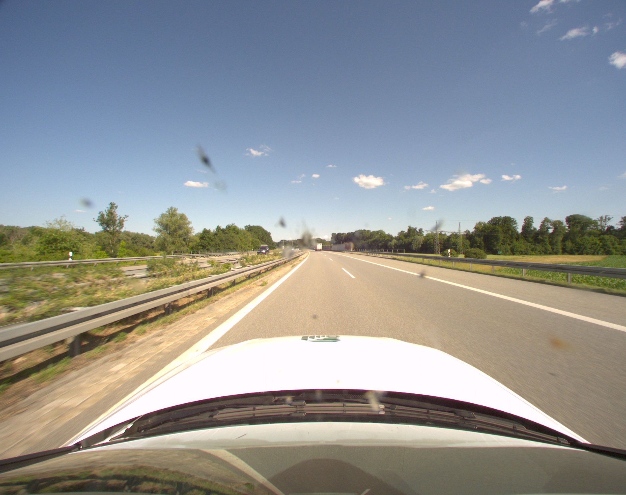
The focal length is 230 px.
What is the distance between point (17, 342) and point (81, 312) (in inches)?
24.1

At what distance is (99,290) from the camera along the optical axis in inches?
160

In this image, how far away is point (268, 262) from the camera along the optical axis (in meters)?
13.4

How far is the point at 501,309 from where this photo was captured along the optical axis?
5.48 metres

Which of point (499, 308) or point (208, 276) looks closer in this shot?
point (499, 308)

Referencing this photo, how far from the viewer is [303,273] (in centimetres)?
1424

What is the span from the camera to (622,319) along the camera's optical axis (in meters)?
4.63

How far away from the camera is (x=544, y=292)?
289 inches

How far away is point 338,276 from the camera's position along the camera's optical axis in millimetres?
12610

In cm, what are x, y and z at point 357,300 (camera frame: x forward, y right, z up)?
(679, 116, -155)

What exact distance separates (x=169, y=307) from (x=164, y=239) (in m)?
70.2

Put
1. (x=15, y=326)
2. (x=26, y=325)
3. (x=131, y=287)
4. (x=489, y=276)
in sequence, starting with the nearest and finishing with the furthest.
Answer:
(x=15, y=326) < (x=26, y=325) < (x=131, y=287) < (x=489, y=276)

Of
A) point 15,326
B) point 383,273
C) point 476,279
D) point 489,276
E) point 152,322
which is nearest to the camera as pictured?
point 15,326

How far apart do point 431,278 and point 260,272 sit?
29.0 feet

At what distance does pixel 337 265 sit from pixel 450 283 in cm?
1156

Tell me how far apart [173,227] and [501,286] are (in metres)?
73.5

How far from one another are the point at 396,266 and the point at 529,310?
13.1 m

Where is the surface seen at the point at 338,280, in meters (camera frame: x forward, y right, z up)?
(11.01, 0.99, -1.60)

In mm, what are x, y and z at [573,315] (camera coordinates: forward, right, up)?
(5102, 5586, -1489)

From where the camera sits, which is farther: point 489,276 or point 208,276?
point 489,276

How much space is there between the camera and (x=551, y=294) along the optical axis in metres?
7.11

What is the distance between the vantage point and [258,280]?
11693mm

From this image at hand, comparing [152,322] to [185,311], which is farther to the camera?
[185,311]
